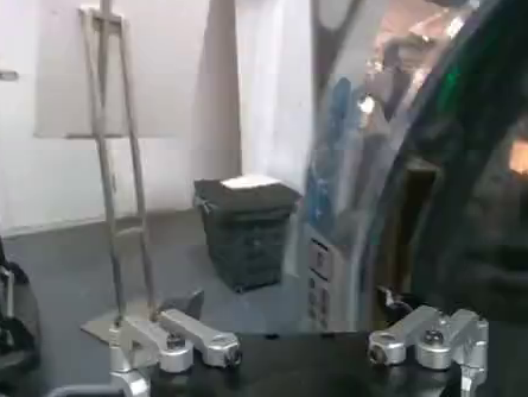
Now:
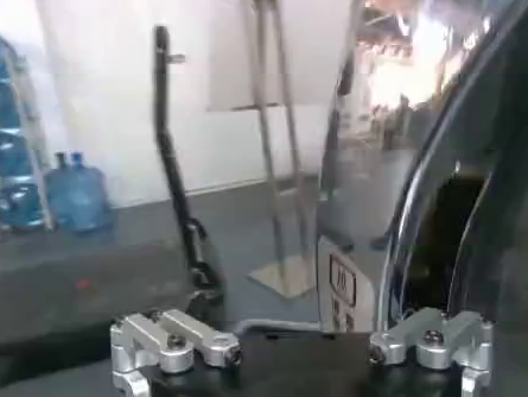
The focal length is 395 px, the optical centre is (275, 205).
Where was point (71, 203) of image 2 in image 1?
out of view
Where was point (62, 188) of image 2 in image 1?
out of view
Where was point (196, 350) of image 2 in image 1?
on the gripper
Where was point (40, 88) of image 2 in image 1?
out of view
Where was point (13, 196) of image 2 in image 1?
out of view
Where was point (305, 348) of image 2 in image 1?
on the gripper
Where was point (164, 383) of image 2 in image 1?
on the gripper
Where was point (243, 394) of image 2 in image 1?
on the gripper
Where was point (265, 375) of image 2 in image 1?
on the gripper
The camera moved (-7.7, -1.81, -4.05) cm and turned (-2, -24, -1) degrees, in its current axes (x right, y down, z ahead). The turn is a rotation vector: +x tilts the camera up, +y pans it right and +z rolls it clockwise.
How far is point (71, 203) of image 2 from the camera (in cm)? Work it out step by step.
In image 1: out of view, so can't triangulate
Depth: about 152.7 cm
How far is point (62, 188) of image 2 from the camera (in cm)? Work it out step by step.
In image 1: out of view, so can't triangulate
Depth: about 153.0 cm
